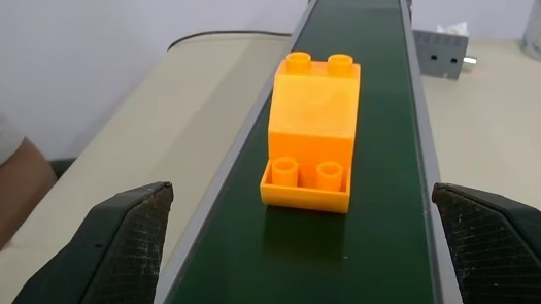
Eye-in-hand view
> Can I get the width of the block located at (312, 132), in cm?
approx. 3.0 cm
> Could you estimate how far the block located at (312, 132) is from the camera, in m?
approx. 0.140 m
